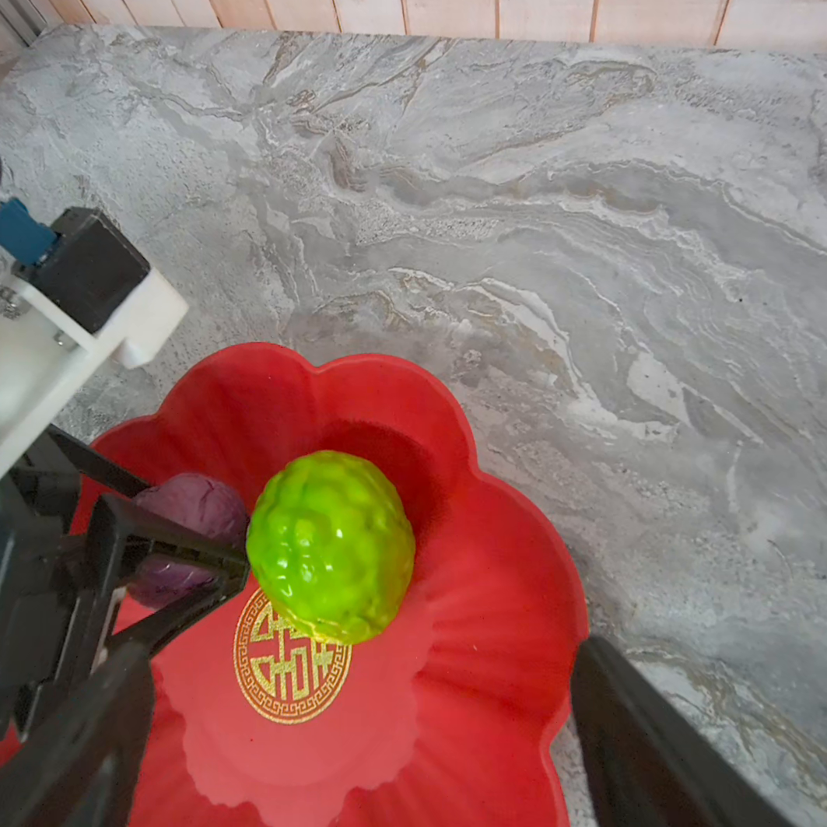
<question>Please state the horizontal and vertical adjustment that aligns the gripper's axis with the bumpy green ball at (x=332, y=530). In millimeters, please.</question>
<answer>Shift 7 mm left and 48 mm down.</answer>
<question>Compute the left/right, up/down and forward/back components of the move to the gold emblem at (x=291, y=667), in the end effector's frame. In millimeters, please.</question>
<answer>Using the gripper's own axes, the move from the fingertips to the gold emblem at (x=291, y=667) is 28 mm left, 138 mm down and 98 mm forward.</answer>
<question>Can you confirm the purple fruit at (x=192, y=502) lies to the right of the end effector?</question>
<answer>No</answer>
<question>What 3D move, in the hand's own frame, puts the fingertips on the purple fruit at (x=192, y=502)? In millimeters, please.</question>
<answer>Move 72 mm left, 69 mm down and 126 mm forward.</answer>
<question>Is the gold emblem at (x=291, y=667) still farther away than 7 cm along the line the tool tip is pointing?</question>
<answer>Yes</answer>
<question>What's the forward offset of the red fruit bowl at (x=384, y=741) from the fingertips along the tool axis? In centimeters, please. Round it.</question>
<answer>7 cm from the fingertips.</answer>
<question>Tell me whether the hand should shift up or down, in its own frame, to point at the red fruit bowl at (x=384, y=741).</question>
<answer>Shift down.</answer>
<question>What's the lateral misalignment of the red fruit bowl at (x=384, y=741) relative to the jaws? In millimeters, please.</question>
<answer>I'd say 14 mm right.</answer>
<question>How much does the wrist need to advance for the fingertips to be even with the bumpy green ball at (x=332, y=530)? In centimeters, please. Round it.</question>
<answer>9 cm in the pointing direction.</answer>
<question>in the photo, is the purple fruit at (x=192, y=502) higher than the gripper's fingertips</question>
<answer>Yes.</answer>
